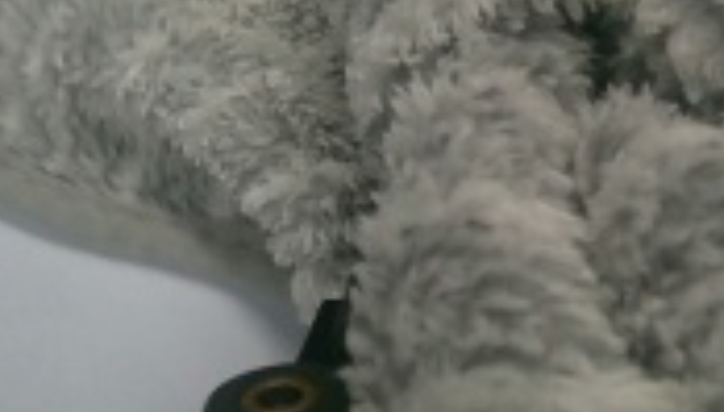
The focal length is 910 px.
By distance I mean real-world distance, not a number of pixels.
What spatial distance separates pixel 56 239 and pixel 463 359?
7.2 cm

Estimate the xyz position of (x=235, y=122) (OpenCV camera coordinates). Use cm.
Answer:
(-1.5, -1.0, 11.3)

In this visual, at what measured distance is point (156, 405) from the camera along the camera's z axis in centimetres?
11.0

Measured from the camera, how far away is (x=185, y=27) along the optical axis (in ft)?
0.42

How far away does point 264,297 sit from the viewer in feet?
0.37

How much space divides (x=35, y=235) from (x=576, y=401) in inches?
3.39

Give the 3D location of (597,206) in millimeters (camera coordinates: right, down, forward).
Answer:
(21, 0, 79)

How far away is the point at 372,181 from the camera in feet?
0.35

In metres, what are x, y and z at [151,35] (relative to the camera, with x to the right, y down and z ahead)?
(-0.027, -0.023, 0.128)

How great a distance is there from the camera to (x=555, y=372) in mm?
65

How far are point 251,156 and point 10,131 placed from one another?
3.9cm

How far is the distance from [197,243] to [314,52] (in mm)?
29

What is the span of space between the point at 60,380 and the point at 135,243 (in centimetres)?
2.3

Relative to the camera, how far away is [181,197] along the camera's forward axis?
0.389ft

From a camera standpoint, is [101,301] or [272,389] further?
[101,301]

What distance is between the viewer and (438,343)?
71 millimetres

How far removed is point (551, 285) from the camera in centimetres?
7.1

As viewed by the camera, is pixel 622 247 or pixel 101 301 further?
pixel 101 301

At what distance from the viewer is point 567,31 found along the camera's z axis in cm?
9.8
